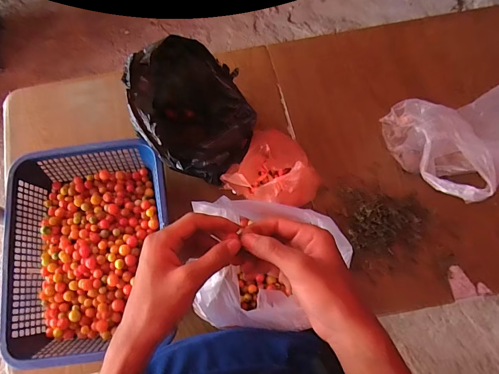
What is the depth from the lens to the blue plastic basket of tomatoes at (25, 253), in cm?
59.9
